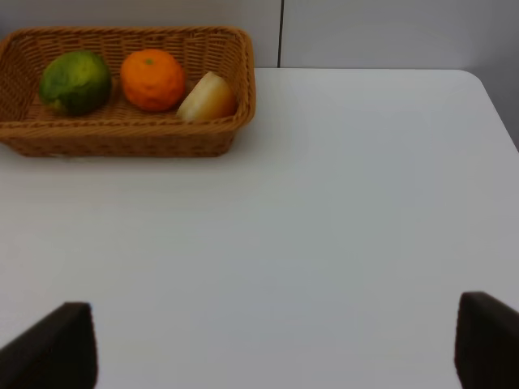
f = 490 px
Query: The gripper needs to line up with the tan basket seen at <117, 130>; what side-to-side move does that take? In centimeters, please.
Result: left by 13.9 centimeters
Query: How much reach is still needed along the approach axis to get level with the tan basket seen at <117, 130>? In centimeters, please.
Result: around 36.5 centimeters
